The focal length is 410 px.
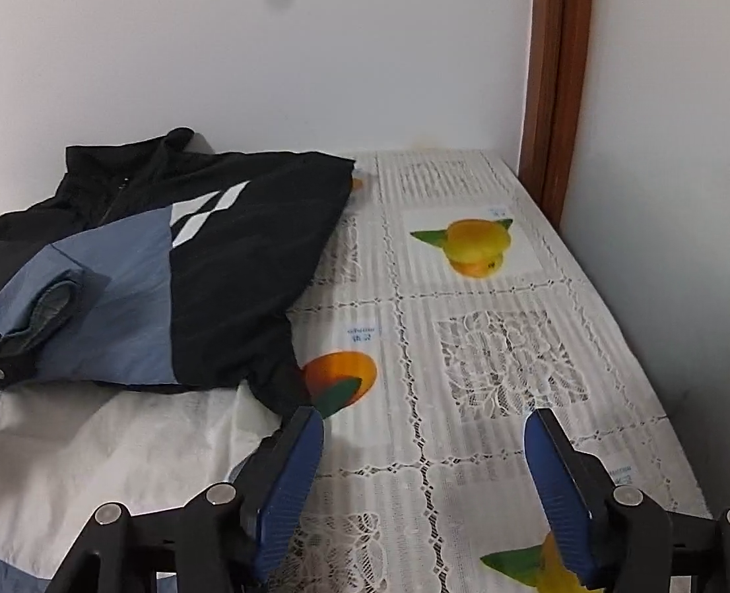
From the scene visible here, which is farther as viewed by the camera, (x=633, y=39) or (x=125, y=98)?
(x=125, y=98)

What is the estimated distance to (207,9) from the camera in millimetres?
349

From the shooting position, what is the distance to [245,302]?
246 millimetres

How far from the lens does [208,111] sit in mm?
431

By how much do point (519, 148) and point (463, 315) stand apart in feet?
1.081

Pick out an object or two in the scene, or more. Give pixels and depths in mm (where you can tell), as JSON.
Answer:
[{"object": "jacket", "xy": [245, 270], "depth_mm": 269}, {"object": "sleeve cuff", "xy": [49, 307]}]

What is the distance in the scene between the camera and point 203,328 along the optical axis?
232mm

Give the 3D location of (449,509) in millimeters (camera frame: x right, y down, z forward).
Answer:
(36, 96, 164)

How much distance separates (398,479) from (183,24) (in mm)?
491

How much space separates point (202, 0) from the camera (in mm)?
342

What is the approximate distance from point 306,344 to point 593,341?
17.9cm

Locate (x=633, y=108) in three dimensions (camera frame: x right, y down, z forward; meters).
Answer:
(0.242, -0.181, 0.289)

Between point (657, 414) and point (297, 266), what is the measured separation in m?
0.247

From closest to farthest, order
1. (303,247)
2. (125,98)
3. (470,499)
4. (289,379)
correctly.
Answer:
(470,499)
(289,379)
(303,247)
(125,98)

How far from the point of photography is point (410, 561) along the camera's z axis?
14.8 centimetres

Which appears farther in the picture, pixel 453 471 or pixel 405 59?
pixel 405 59

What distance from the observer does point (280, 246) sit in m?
0.291

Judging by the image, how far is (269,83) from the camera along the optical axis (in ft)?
1.369
